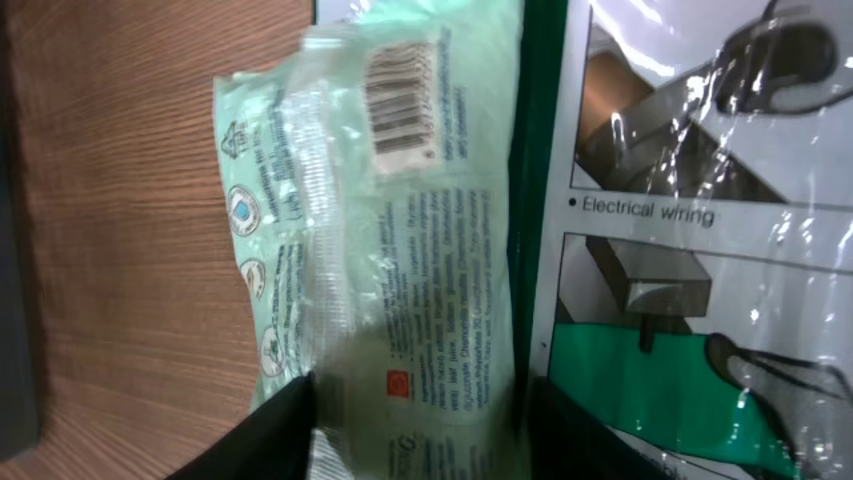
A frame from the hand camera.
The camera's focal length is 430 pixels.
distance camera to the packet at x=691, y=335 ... 7.7 cm.
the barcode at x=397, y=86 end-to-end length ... 2.5 cm.
